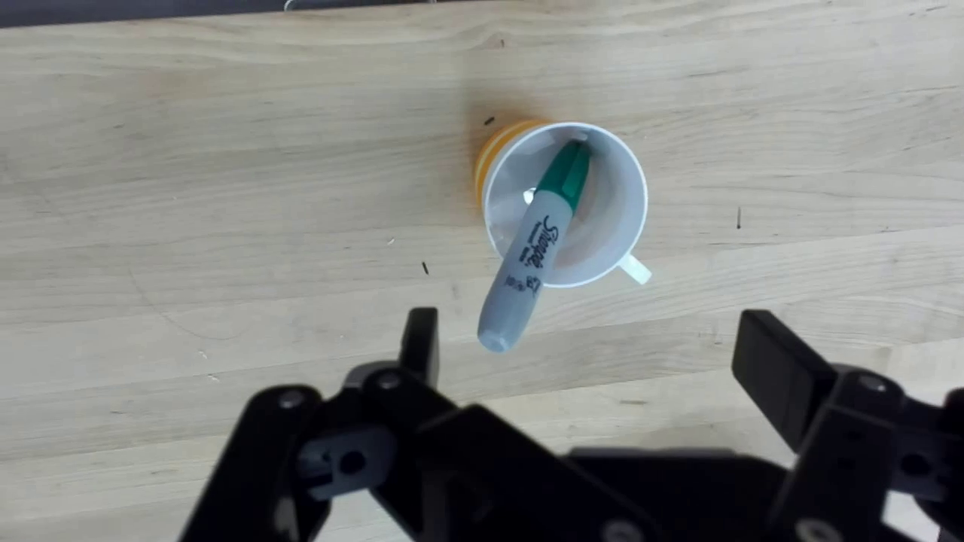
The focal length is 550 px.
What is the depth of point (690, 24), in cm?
30.2
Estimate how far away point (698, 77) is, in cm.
31.2
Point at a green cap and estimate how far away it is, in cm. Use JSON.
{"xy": [563, 179], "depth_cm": 26.9}
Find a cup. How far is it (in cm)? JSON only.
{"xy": [590, 239], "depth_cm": 27.3}
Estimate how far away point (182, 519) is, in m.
0.362
